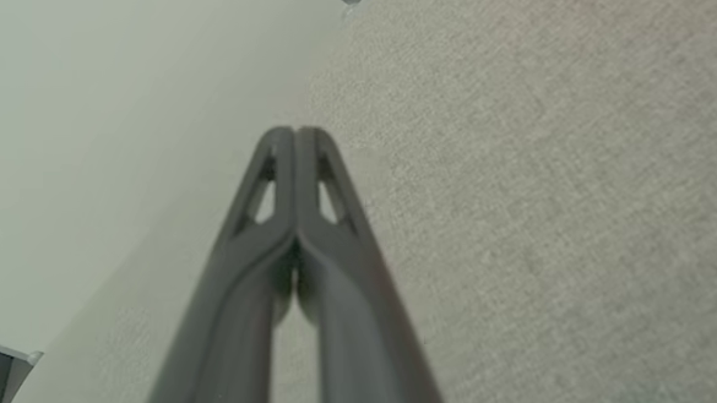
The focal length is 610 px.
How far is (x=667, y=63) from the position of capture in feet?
0.644

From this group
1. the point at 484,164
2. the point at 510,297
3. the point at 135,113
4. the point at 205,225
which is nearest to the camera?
the point at 510,297

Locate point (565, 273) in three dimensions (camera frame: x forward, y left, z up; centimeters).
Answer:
(19.6, -6.3, -2.1)

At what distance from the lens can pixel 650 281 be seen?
0.177 meters

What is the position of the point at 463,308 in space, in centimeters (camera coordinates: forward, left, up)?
(21.9, -3.6, -3.6)

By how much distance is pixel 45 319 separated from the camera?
113.2 cm

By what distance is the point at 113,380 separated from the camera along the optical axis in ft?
1.443

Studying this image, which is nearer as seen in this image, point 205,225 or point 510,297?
point 510,297

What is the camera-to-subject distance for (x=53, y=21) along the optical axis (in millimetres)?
692

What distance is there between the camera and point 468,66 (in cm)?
27.3

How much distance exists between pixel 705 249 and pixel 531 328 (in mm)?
55

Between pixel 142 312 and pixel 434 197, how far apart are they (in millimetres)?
297

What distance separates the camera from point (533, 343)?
0.643 feet

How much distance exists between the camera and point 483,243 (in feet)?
0.736

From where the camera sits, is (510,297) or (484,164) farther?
(484,164)

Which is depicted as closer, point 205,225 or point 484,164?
point 484,164

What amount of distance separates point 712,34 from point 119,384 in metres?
0.404

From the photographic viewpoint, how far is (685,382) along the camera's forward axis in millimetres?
163

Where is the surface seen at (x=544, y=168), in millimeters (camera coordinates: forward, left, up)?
(217, -64, 12)

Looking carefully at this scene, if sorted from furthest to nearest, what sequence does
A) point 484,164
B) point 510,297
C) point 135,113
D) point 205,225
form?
1. point 135,113
2. point 205,225
3. point 484,164
4. point 510,297

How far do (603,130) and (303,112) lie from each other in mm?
224
